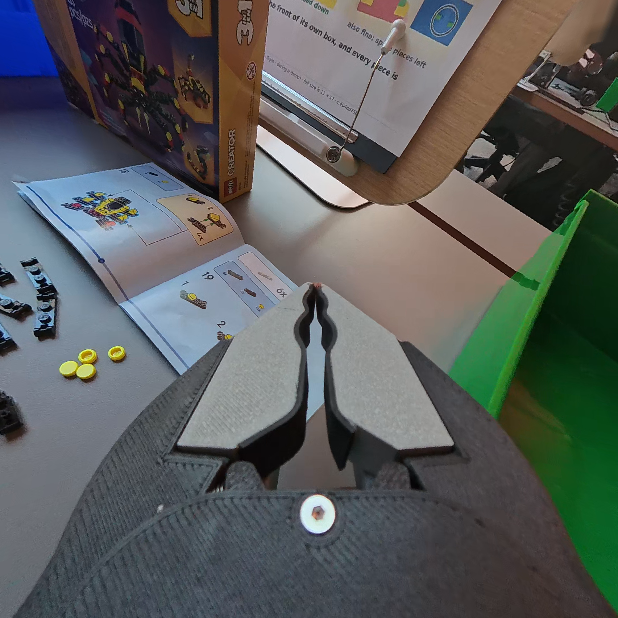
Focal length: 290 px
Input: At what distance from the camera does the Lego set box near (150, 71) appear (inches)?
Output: approximately 8.6 in
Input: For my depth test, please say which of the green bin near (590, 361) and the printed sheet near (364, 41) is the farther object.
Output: the green bin
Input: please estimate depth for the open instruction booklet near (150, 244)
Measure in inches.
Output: approximately 7.9 in
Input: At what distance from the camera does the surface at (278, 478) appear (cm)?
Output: approximately 15.2 cm
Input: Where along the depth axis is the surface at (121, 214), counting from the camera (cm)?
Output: approximately 20.8 cm
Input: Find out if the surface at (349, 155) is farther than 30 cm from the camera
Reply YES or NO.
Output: NO
